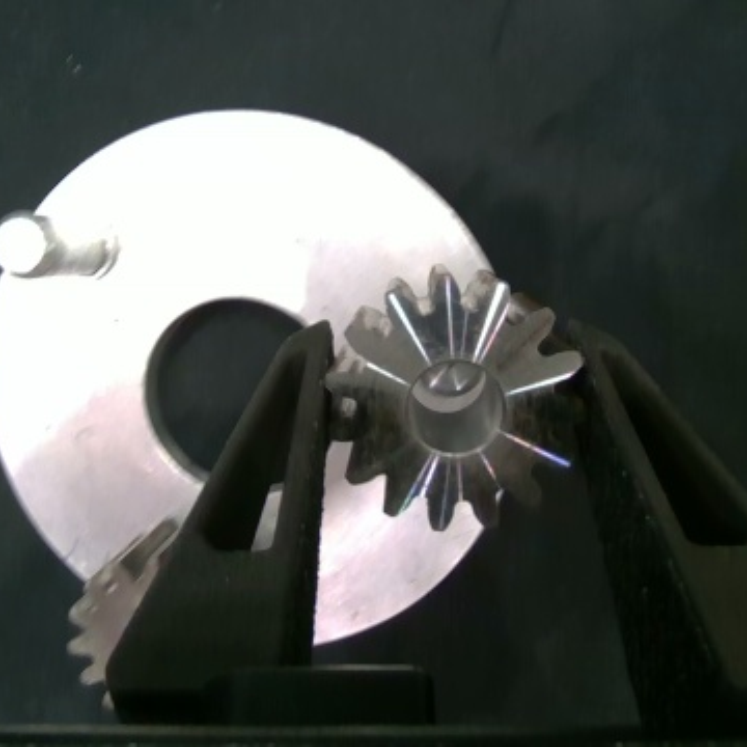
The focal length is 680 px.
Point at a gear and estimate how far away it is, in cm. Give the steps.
Pixel: (447, 376)
Opposite edges: (432, 525), (465, 291)
Span in the image = sqrt((465 - 432)^2 + (525 - 291)^2) = 236 px
Real span: about 3.8 cm
Distance = focal length * real span / span in the image = 680 * 3.8 / 236 = 10.9 cm
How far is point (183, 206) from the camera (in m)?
0.161
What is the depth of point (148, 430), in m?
0.170
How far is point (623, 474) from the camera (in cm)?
8.8
